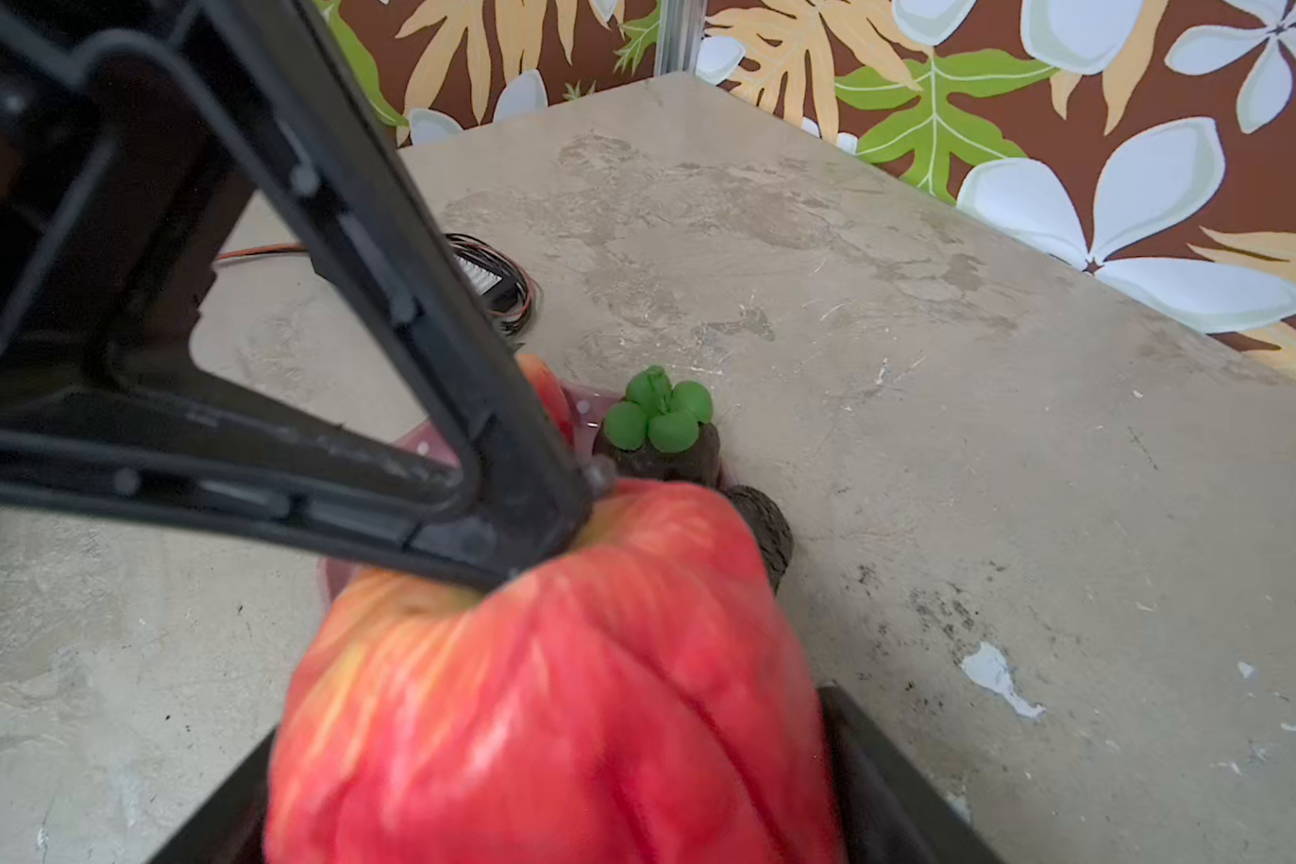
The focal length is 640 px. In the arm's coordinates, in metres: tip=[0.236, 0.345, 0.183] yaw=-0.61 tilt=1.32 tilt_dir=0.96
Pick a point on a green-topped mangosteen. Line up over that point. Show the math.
Green-topped mangosteen: pixel (659, 416)
Where the gripper would land: (566, 731)
Error right in the image ≈ 0.041 m
Error up in the image ≈ 0.156 m
Image right, in the arm's axes = (cos(yaw), sin(yaw)) = (cos(-0.61), sin(-0.61)) = (0.820, -0.573)
Image up, in the arm's axes = (-sin(yaw), cos(yaw)) = (0.573, 0.820)
Move = error right · image right + error up · image up = 0.041 · (0.820, -0.573) + 0.156 · (0.573, 0.820) = (0.123, 0.104) m
Goal = tip + move = (0.236, 0.345) + (0.123, 0.104) = (0.359, 0.449) m
Distance to move = √(0.123² + 0.104²) = 0.161 m
Lined up already (within 0.02 m)? 0.161 ≥ 0.02, so no
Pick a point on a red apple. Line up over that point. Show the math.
Red apple: pixel (544, 734)
Where the gripper would land: (566, 731)
Error right in the image ≈ -0.003 m
Error up in the image ≈ -0.014 m
Image right, in the arm's axes = (cos(yaw), sin(yaw)) = (cos(-0.61), sin(-0.61)) = (0.820, -0.573)
Image up, in the arm's axes = (-sin(yaw), cos(yaw)) = (0.573, 0.820)
Move = error right · image right + error up · image up = -0.003 · (0.820, -0.573) + (-0.014) · (0.573, 0.820) = (-0.010, -0.010) m
Goal = tip + move = (0.236, 0.345) + (-0.010, -0.010) = (0.226, 0.335) m
Distance to move = √((-0.010)² + (-0.010)²) = 0.014 m
Lined up already (within 0.02 m)? 0.014 < 0.02, so yes
